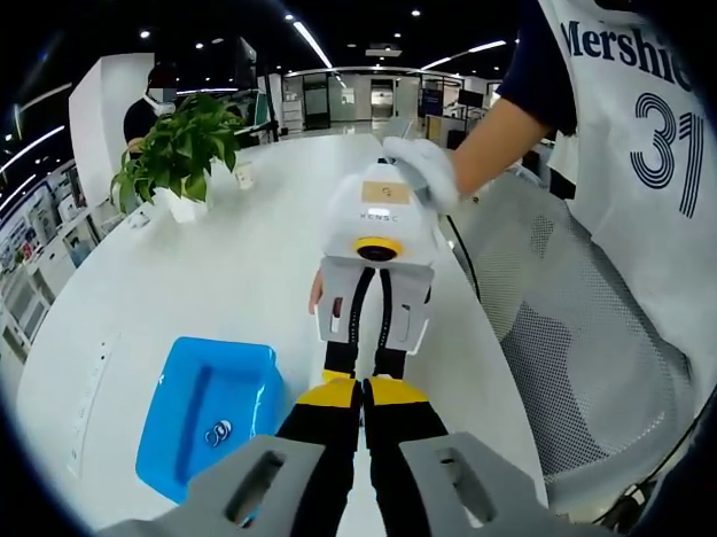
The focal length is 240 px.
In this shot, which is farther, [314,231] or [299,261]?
[314,231]

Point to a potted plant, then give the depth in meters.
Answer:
[177,153], 0.383 meters

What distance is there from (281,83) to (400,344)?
22.498 ft

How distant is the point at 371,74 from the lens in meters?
4.60

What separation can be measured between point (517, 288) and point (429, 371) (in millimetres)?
173

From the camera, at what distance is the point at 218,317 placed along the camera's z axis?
0.947ft

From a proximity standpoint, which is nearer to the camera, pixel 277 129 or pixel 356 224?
pixel 356 224

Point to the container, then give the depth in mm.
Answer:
[236, 379], 218 mm

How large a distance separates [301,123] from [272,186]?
5.98 m

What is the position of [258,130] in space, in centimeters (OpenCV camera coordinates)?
(-71.4, -98.8, 142.3)

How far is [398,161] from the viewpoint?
13.8cm

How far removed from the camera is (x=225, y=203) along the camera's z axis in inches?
23.93

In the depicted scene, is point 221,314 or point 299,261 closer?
point 221,314

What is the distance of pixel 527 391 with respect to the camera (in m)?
0.21

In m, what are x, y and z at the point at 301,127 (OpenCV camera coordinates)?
(-1.500, -3.668, 5.443)

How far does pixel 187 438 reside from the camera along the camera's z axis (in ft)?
0.50

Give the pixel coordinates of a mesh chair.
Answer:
(562, 339)

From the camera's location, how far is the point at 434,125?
4306 mm

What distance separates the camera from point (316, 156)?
0.97 metres

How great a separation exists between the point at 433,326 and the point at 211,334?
0.917 feet
